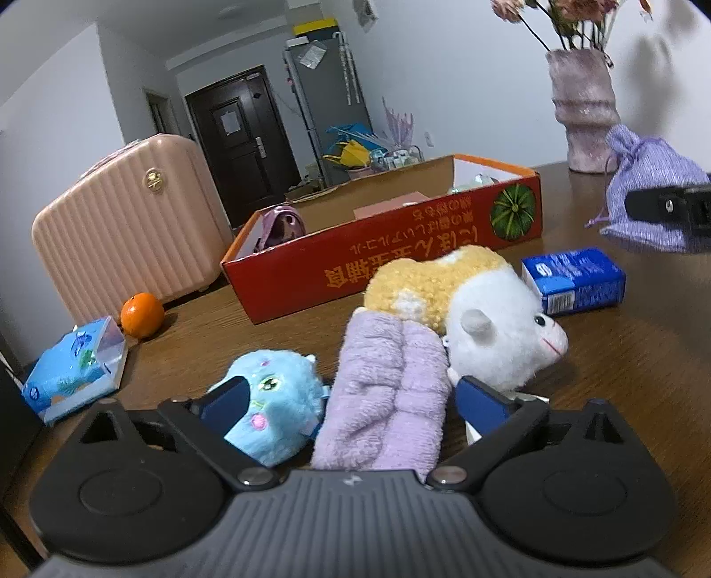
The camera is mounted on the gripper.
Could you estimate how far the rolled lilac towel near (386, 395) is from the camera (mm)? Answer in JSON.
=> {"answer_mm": 146}
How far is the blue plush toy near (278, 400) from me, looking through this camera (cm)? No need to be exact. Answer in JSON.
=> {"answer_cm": 17}
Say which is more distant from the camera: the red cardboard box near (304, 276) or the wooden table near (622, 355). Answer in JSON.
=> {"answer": "red cardboard box"}
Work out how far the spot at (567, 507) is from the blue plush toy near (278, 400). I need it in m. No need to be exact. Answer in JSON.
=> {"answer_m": 0.15}
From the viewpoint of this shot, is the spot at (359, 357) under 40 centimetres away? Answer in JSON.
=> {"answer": true}
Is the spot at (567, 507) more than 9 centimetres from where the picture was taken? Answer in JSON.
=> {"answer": false}
